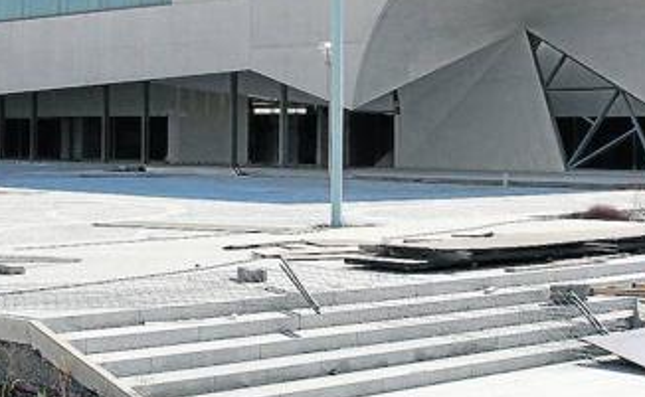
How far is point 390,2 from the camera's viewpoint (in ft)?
116

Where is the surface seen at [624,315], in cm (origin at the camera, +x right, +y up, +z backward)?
(284, -110, -1104)

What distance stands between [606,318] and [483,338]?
1653mm

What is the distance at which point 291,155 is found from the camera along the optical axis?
153ft

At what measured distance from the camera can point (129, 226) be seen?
718 inches

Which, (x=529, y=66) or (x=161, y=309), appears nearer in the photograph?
(x=161, y=309)

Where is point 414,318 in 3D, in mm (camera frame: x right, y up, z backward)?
(787, -1030, -10095)

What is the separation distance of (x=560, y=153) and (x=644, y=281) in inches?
1081

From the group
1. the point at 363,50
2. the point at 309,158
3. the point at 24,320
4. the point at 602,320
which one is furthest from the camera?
the point at 309,158

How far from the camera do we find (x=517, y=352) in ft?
32.0

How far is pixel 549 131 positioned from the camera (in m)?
39.2

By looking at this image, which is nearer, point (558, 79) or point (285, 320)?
point (285, 320)

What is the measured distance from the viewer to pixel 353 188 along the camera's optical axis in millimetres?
29874

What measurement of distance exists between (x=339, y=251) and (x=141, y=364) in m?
5.13

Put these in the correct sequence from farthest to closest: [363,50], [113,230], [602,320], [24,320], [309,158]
[309,158] > [363,50] > [113,230] > [602,320] > [24,320]

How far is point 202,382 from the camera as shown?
8111 millimetres

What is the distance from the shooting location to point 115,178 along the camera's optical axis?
34403 mm

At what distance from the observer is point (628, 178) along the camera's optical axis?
3360 centimetres

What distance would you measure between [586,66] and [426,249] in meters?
28.8

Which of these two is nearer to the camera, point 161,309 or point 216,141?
point 161,309

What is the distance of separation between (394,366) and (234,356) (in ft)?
4.34

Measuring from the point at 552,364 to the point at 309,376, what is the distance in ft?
7.53

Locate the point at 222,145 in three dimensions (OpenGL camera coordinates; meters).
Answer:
(-3.98, 2.14, -47.32)
